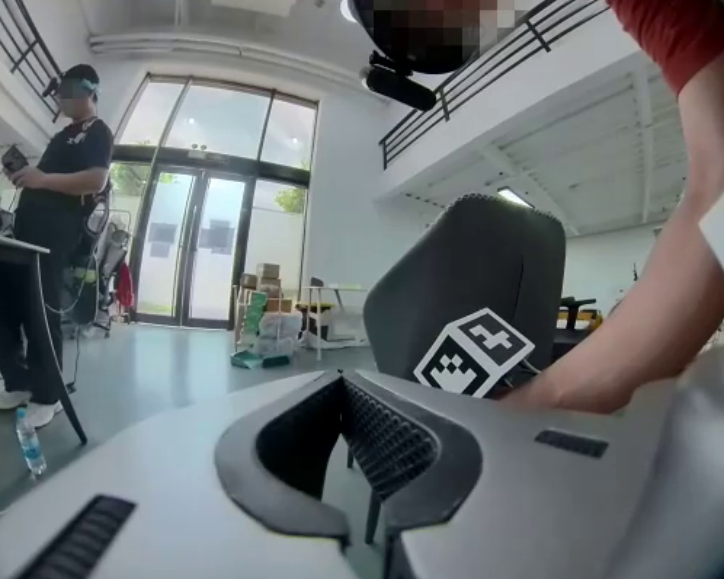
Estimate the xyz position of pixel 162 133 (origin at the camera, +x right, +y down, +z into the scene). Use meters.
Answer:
(-3.228, -2.487, 2.158)

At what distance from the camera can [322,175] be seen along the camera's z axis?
10.799 ft

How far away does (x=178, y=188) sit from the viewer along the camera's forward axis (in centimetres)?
244.0

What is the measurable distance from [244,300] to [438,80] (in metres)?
4.333

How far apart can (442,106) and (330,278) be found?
3044mm

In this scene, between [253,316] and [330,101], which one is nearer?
[253,316]

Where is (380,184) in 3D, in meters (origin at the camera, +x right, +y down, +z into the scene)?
(0.351, -1.853, 3.609)

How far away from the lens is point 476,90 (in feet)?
6.417

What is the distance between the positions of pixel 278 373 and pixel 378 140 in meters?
4.321

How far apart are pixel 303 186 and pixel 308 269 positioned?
58.04 inches

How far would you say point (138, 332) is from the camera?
74.24 inches

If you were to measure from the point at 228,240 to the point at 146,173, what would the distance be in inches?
71.02

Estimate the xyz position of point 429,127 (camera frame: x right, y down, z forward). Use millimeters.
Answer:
(1068, -2361, 2701)

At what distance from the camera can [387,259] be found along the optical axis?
154.42 inches

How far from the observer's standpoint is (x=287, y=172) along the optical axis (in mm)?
3220

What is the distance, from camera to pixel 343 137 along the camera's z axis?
11.283 ft

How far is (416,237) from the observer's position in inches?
168.27

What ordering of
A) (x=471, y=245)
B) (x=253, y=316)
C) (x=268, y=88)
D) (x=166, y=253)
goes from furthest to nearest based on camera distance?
(x=268, y=88), (x=166, y=253), (x=253, y=316), (x=471, y=245)

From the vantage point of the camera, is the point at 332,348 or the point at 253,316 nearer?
the point at 253,316

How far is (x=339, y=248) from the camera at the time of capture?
347.2cm

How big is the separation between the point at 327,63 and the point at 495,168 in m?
3.453

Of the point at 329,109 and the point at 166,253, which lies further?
the point at 329,109

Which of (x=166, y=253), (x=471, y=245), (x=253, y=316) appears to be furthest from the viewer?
(x=166, y=253)
